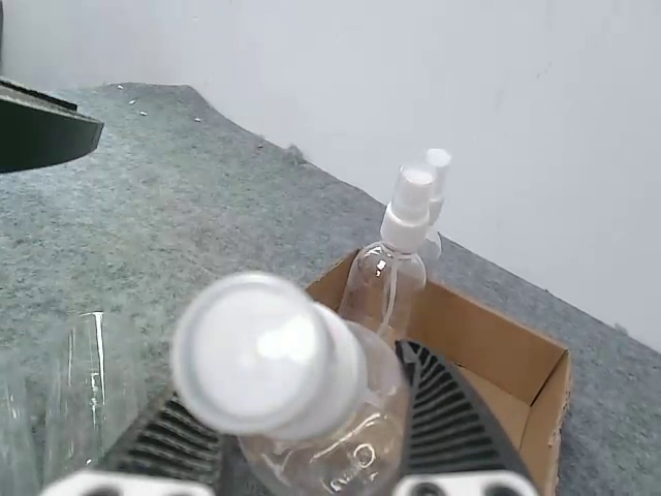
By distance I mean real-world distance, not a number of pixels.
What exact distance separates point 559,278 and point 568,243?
1.49 inches

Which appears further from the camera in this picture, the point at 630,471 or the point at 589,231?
the point at 589,231

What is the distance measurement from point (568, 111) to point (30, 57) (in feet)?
3.652

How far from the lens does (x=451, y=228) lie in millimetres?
525

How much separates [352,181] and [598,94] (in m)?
0.281

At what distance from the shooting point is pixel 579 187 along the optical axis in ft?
1.431

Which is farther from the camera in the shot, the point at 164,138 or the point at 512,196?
the point at 164,138

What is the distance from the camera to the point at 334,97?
1.868ft

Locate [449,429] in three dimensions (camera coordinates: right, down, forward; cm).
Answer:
(2.2, 3.5, 9.2)

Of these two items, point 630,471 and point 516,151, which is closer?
point 630,471

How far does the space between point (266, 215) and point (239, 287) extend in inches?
15.66

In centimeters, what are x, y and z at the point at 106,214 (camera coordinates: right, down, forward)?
(-20.0, -3.0, 40.0)

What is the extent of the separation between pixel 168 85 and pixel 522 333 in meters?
0.639

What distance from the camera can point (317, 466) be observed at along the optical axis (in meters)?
0.110

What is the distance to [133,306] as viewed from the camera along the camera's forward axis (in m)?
0.315

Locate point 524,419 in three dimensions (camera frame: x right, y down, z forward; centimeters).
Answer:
(12.3, 11.4, 31.3)

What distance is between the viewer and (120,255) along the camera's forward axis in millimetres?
356

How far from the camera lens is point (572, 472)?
11.29 inches

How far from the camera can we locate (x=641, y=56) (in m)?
0.379

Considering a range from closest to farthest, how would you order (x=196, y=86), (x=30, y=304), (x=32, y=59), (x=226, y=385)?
(x=226, y=385), (x=30, y=304), (x=196, y=86), (x=32, y=59)

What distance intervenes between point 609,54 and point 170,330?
0.410 meters

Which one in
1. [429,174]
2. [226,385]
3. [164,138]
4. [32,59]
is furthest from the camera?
[32,59]

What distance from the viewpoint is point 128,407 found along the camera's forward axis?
24.9cm
